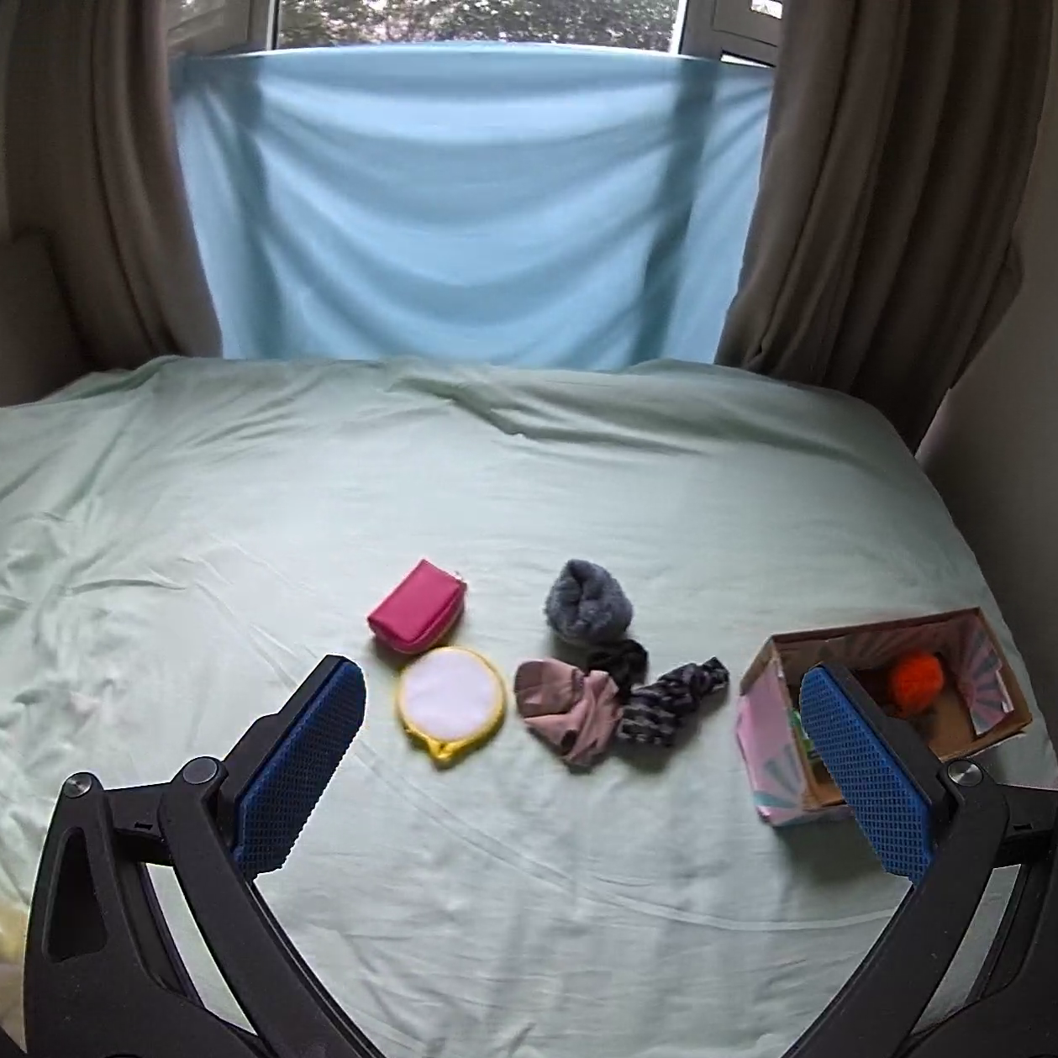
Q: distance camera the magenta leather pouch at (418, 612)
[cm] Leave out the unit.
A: 50.0
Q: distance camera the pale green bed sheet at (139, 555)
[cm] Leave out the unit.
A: 51.5
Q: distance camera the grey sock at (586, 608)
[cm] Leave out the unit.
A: 49.9
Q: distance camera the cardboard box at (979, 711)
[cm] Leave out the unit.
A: 44.9
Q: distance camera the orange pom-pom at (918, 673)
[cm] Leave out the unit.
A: 46.0
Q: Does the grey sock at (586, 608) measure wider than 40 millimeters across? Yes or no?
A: yes
